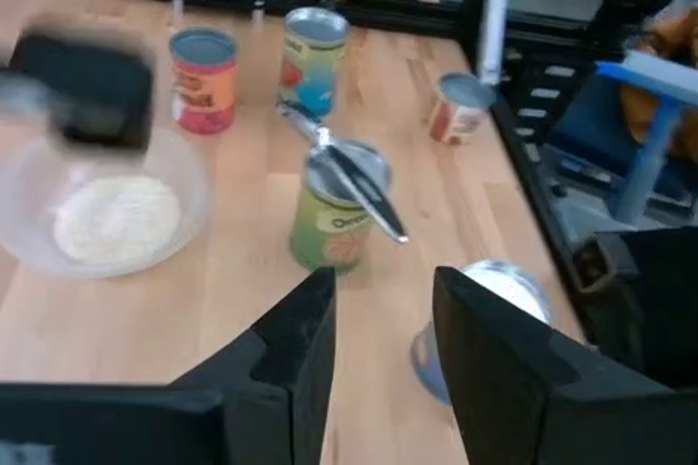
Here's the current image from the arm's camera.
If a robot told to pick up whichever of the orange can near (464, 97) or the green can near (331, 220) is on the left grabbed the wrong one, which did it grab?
the orange can

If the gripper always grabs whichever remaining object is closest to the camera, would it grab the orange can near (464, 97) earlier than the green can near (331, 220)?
no

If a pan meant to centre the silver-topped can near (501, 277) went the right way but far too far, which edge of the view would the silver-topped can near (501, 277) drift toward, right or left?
left

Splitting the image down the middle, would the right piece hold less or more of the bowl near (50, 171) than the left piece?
less

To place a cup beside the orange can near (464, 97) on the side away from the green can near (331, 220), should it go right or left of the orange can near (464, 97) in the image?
right

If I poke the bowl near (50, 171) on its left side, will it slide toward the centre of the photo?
yes

